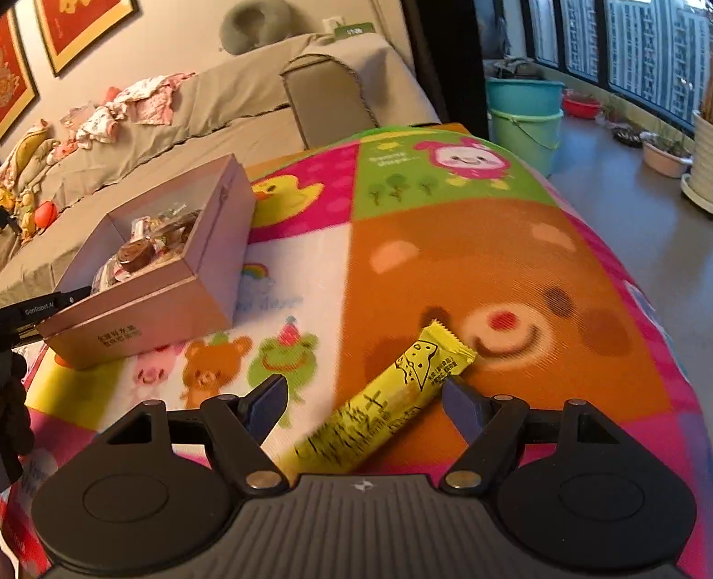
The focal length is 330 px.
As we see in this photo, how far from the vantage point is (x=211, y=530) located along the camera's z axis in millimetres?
40

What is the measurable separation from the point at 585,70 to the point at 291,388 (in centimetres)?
365.8

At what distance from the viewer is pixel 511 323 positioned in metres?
0.180

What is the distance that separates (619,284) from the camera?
0.192 meters

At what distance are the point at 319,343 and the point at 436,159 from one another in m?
0.244

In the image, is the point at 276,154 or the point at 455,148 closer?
the point at 455,148

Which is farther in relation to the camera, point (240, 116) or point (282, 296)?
point (240, 116)

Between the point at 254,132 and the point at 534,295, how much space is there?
1.048 meters

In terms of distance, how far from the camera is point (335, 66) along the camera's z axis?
0.621 meters

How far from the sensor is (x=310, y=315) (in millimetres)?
231

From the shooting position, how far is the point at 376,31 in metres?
1.034

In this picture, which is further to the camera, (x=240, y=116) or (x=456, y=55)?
(x=240, y=116)

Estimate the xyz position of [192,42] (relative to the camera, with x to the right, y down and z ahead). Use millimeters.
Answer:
(-842, -1267, 1249)

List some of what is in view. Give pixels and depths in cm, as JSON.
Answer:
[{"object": "box", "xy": [146, 307], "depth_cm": 21.5}, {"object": "mat", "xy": [518, 248], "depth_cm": 22.2}, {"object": "yellow snack bar", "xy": [391, 398], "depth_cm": 14.8}]

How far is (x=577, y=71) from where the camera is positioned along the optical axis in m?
2.287

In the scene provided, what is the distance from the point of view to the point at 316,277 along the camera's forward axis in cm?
25.8

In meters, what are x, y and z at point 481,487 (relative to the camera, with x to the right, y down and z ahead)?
(0.023, 0.036, 0.052)

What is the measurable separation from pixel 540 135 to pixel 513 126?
0.125 m
